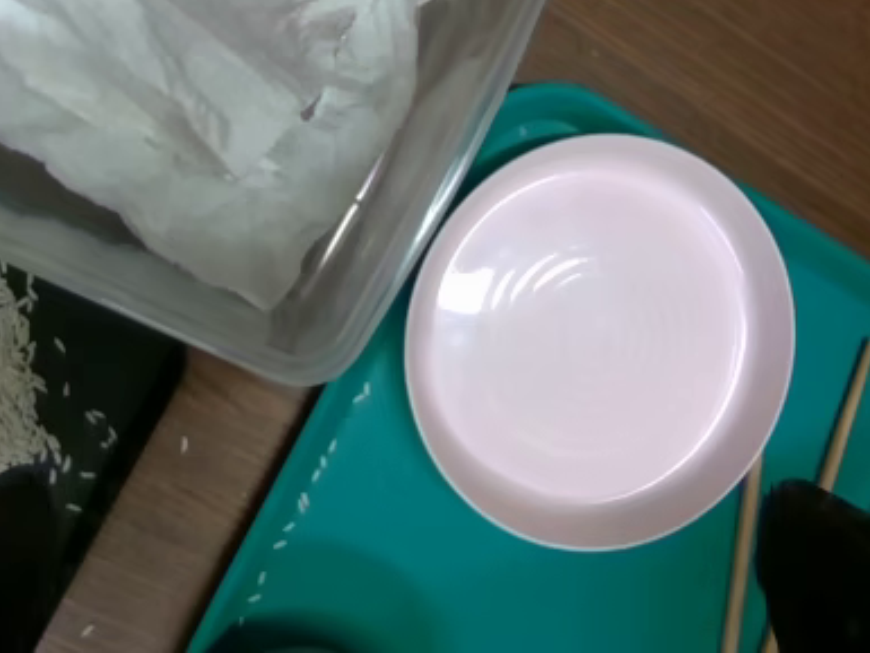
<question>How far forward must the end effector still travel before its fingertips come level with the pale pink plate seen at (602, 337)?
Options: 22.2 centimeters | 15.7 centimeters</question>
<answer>22.2 centimeters</answer>
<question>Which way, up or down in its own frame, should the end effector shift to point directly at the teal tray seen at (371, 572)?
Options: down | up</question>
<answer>down</answer>
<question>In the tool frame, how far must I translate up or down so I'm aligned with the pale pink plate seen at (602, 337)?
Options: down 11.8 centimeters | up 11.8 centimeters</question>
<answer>down 11.8 centimeters</answer>
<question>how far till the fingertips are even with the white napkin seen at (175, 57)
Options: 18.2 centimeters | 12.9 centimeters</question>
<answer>18.2 centimeters</answer>
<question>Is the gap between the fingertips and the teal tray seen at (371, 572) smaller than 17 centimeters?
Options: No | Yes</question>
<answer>No</answer>
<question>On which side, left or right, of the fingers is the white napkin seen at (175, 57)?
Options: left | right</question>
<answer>left</answer>
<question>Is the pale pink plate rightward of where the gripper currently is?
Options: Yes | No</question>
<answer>Yes</answer>
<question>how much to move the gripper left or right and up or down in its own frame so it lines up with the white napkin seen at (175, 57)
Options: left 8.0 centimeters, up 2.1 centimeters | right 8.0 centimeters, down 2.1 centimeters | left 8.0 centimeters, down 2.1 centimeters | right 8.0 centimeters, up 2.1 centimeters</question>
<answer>left 8.0 centimeters, up 2.1 centimeters</answer>
